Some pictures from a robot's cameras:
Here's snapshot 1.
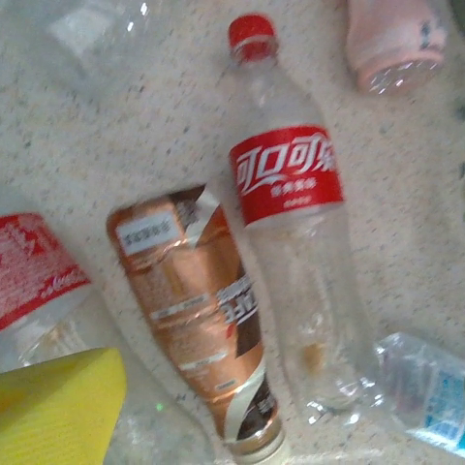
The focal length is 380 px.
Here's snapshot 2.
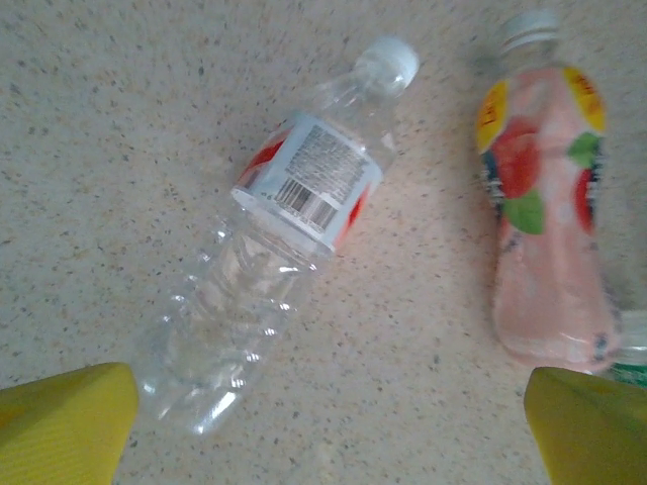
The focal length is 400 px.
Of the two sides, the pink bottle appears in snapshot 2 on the right.
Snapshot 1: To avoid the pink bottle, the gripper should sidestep left.
